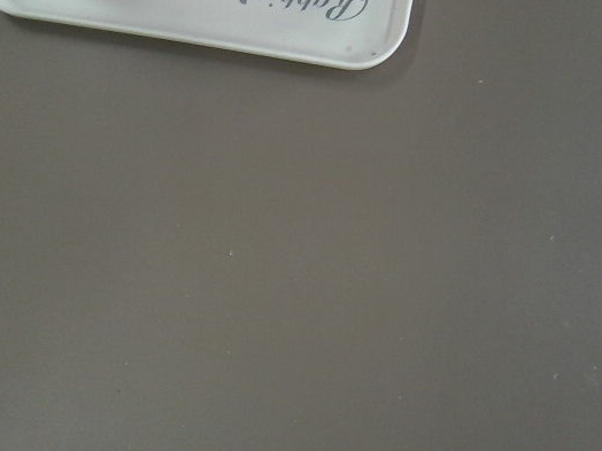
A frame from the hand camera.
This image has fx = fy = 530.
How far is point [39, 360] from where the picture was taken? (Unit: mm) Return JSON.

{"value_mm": 371}

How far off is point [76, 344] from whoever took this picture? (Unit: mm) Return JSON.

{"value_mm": 369}

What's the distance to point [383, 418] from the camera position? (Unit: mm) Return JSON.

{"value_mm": 345}

